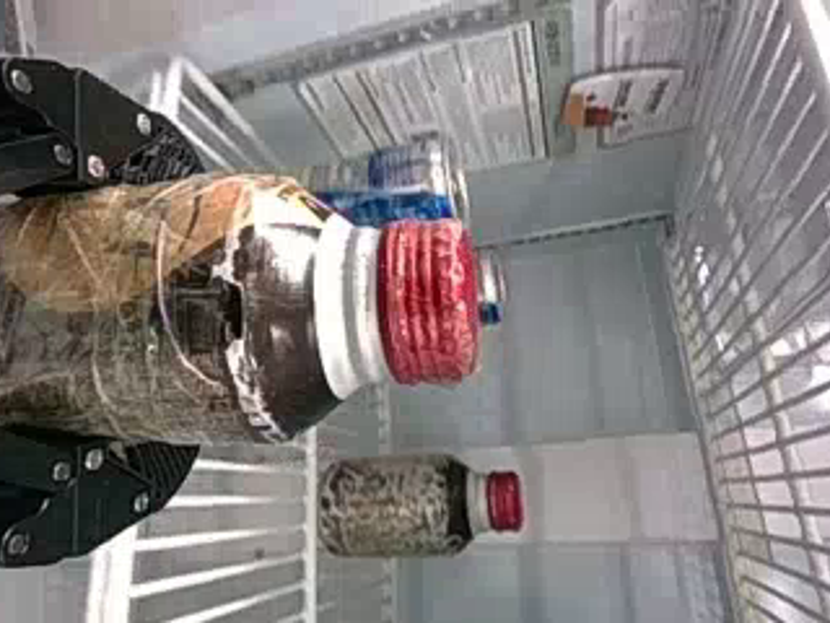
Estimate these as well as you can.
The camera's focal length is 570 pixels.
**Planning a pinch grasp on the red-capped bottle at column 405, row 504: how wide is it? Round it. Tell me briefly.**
About 6 centimeters across.

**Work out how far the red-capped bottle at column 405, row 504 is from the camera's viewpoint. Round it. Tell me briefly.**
It's roughly 35 centimeters from the lens.

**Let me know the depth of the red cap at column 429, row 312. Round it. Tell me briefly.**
Depth: 12 centimeters.

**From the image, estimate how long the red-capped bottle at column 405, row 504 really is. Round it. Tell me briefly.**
Roughly 13 centimeters.

